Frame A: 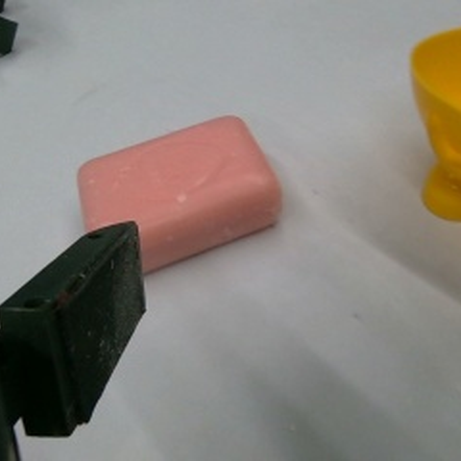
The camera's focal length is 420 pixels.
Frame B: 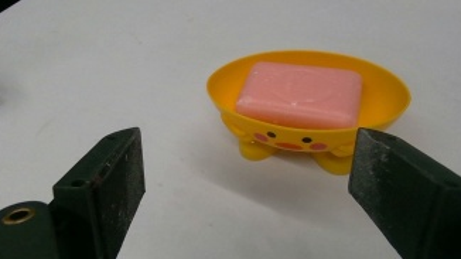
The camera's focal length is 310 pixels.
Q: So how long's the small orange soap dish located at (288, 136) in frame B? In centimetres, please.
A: I'd say 11.6 centimetres.
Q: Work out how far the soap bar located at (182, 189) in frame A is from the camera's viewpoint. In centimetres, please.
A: It's 16.3 centimetres away.
